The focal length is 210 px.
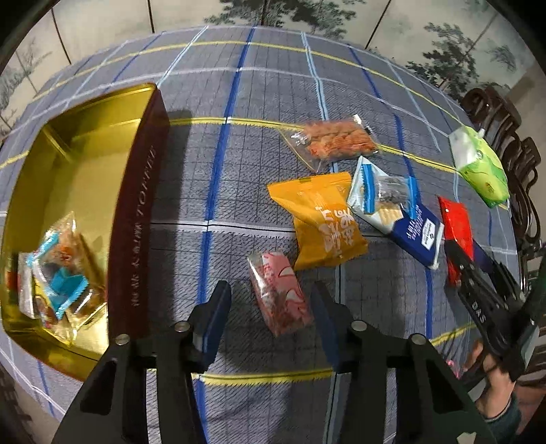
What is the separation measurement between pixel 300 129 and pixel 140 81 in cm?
24.2

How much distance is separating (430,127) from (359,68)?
6.34 inches

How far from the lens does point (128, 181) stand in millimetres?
106

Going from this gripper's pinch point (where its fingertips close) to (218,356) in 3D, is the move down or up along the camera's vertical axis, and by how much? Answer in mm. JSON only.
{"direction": "down", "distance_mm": 51}

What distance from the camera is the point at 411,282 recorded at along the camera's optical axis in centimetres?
16.1

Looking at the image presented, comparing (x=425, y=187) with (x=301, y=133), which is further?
(x=425, y=187)

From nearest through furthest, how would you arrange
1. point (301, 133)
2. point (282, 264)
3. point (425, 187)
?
point (282, 264) < point (301, 133) < point (425, 187)

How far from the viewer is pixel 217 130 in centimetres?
17.6

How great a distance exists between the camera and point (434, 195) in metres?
0.198

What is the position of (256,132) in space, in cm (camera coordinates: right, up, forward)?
(-1.4, 9.3, 18.1)

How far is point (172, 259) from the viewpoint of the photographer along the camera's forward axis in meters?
0.139

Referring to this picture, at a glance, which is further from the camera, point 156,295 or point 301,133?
point 301,133

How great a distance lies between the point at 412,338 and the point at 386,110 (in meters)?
0.294

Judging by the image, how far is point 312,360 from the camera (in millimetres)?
132

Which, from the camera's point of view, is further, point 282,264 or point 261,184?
point 261,184

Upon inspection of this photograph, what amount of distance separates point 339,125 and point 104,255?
239 millimetres

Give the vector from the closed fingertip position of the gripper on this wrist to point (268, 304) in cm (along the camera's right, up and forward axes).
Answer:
(-0.2, -0.5, -1.9)

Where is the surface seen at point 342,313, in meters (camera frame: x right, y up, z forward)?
(0.031, -0.035, 0.083)

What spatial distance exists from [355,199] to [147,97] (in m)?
0.210

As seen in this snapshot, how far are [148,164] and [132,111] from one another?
0.089 meters

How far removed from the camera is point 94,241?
0.433 feet

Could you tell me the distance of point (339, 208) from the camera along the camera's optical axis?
136mm

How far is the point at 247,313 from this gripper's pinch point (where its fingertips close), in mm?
27

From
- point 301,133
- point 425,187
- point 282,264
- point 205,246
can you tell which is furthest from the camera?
point 425,187

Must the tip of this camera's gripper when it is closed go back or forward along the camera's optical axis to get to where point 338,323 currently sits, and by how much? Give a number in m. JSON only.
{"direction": "back", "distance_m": 0.053}

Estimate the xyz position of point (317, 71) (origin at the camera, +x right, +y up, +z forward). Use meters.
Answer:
(0.066, 0.235, 0.236)

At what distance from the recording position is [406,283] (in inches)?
6.30
